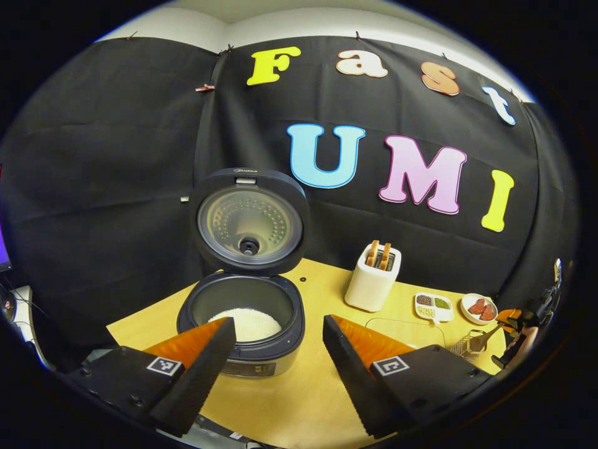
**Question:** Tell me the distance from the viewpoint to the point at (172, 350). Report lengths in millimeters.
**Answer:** I'd estimate 74 mm.

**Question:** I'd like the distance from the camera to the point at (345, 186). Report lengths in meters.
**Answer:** Roughly 0.760 m from the viewpoint.

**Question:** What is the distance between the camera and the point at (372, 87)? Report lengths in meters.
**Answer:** Maybe 0.606 m.

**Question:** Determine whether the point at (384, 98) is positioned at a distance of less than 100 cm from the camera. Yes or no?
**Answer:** yes

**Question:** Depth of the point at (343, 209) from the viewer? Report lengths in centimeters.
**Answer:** Estimated at 78.3 cm.

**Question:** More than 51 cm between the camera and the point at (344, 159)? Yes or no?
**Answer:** yes

